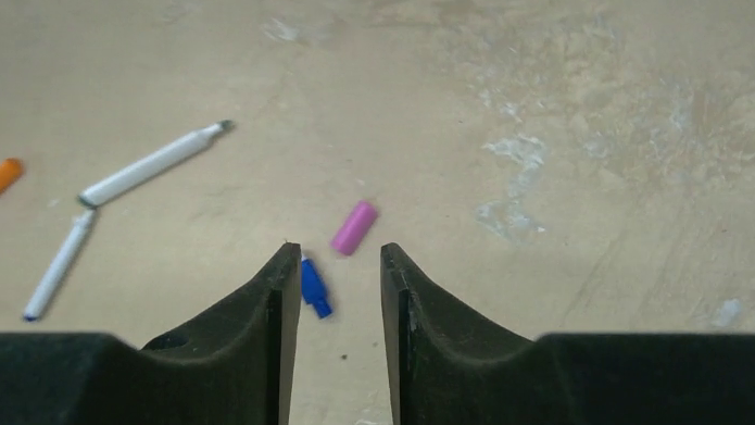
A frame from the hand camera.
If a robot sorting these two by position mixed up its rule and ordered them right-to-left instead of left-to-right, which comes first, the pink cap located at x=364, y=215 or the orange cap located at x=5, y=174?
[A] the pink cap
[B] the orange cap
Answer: A
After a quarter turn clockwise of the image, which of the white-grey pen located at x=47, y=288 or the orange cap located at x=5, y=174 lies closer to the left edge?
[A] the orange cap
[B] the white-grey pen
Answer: B
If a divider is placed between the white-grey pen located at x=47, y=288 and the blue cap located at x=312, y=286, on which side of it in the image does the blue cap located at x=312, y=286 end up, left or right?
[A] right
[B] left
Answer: A
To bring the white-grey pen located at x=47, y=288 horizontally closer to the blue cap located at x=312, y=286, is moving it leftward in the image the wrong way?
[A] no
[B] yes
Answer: B
